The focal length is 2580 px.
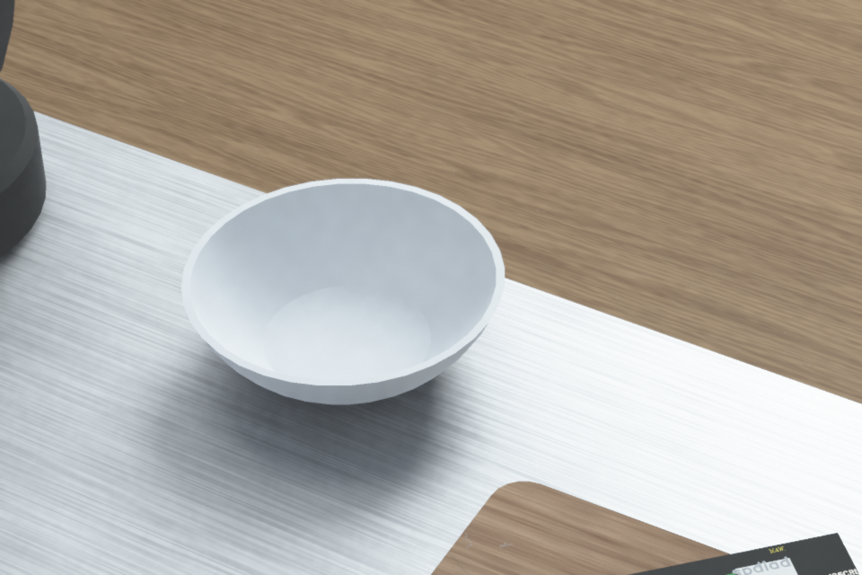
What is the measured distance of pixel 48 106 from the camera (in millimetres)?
2240

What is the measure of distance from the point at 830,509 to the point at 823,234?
48.74 inches

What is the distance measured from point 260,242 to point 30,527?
144 mm

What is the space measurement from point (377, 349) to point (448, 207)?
0.195 ft

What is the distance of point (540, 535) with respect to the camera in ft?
2.80

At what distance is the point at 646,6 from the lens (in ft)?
7.66

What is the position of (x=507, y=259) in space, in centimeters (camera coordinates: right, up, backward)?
(6.1, 2.3, -206.5)

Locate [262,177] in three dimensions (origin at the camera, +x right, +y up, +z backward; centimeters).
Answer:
(-14.0, 9.2, -215.5)

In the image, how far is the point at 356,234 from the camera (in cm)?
95.1

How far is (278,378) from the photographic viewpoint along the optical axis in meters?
0.87

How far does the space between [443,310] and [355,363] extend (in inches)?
1.54

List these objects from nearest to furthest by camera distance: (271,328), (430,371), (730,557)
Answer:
(730,557) < (430,371) < (271,328)

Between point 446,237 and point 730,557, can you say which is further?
point 446,237

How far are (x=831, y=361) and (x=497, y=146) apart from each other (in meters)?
0.37

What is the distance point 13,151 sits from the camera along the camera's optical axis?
965 millimetres

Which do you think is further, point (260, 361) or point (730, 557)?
point (260, 361)

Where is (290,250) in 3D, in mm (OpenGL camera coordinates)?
(-52, 14, -947)

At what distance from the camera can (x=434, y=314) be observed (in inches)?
36.68

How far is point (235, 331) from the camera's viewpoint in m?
0.92

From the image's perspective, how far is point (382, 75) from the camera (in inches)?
89.13

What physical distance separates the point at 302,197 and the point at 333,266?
28 millimetres

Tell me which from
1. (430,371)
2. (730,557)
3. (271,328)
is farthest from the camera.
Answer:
(271,328)
